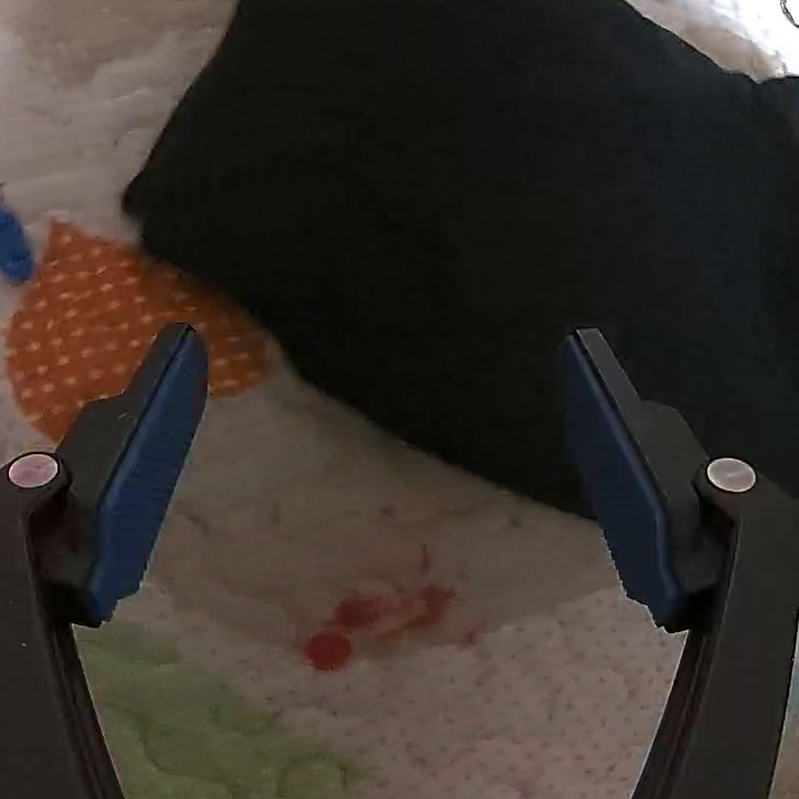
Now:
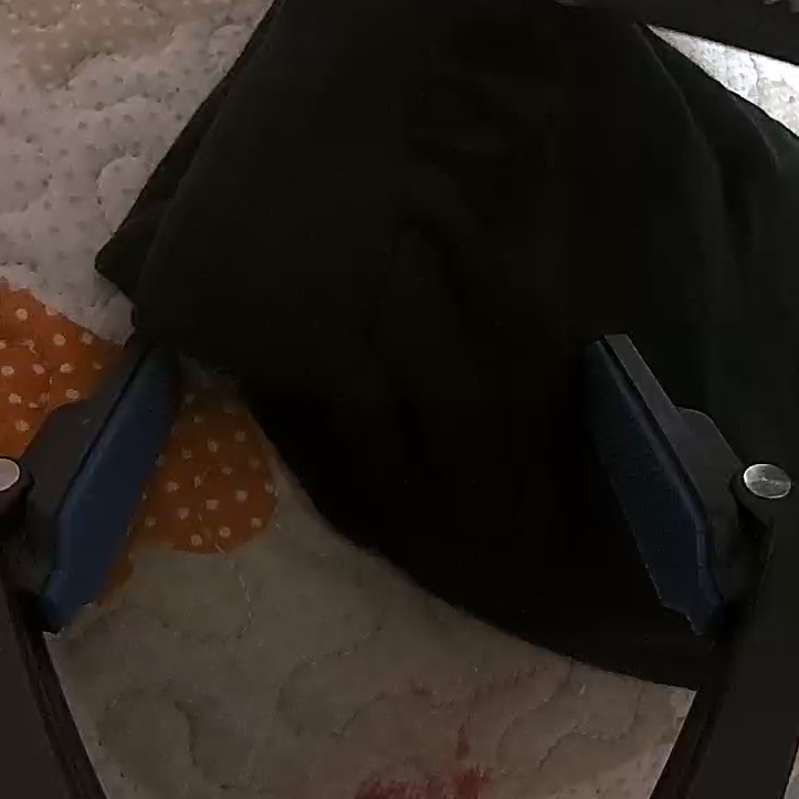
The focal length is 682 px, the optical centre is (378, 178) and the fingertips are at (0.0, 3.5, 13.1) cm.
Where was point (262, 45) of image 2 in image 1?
[231, 40]
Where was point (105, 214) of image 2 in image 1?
[125, 169]
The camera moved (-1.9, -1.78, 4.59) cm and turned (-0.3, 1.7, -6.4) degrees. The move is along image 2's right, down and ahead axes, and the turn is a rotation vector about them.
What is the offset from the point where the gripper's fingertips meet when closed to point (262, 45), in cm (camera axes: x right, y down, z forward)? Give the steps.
In image 1: (231, 40)
Lens distortion: too large to triangulate
Depth by eye ≈ 13.8 cm
Right of the camera = (x - centre x) × depth / focal length = (262 - 378) × 13.8 / 682 = -2.3 cm
Down from the camera = (y - centre y) × depth / focal length = (45 - 178) × 13.8 / 682 = -2.7 cm
From the fingertips = (right, down, depth) - fingertips = (-2.3, -2.7, 13.8) - (0.0, 3.5, 13.1) = (-2.3, -6.2, 0.7) cm
Between the fingers? no
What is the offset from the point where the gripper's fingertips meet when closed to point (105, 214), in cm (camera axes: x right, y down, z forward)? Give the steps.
In image 1: (125, 169)
Lens distortion: large, but it has little effect on this depth
Corrected for the turn = (125, 169) rotated by (0.3, -1.7, 6.4) degrees = (105, 136)
Shift in y = 136 - 214 = -78 px
Pixels from centre = 136 - 178 = -42 px
Depth = (focal length × move down - pixels from centre × move ahead) / shift = (682 × (-1.78) - (-42) × 4.59) / (-78) = (-1213.96 - (-192.78)) / (-78) = -1021.18 / (-78) = 13.1 cm
Right of the camera ≈ -5.6 cm
Down from the camera ≈ 0.7 cm
From the fingertips = (right, down, depth) - fingertips = (-5.6, 0.7, 13.1) - (0.0, 3.5, 13.1) = (-5.6, -2.8, 0.0) cm
Between the fingers? no
